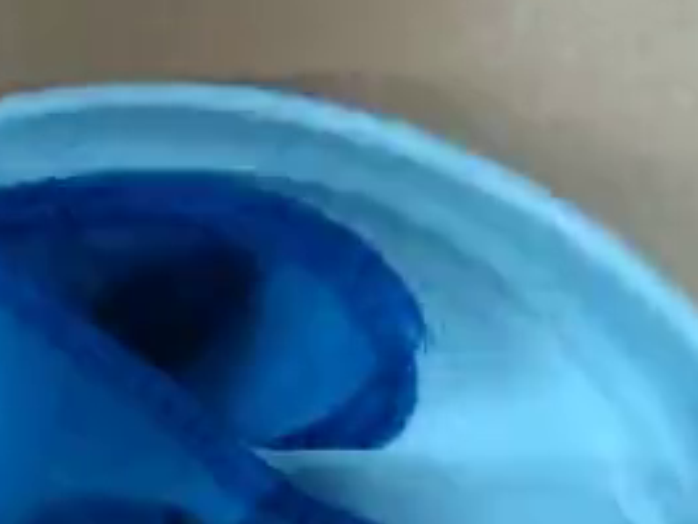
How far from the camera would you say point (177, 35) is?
0.15m

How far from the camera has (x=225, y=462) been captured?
13.4 cm

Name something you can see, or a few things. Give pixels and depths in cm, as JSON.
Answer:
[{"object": "blue cloth", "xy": [119, 477], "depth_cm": 12.5}]

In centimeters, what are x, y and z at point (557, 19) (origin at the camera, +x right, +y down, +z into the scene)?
(2.9, -3.5, 15.3)

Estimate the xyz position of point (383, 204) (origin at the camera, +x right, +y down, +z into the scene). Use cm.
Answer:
(0.4, -0.8, 14.9)

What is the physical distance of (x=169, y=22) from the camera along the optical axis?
5.93 inches

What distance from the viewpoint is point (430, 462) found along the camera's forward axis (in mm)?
162

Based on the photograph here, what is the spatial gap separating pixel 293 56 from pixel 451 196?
3.3cm

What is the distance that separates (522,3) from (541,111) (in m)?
0.02

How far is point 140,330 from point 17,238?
0.074 ft

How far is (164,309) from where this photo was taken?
0.477 feet

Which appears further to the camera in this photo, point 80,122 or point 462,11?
point 462,11

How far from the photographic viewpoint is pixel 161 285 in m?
0.14

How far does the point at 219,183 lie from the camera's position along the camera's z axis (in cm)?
14.6

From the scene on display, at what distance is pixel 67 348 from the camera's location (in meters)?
0.12

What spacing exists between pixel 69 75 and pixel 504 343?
0.252 feet

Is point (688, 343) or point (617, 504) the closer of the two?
point (688, 343)
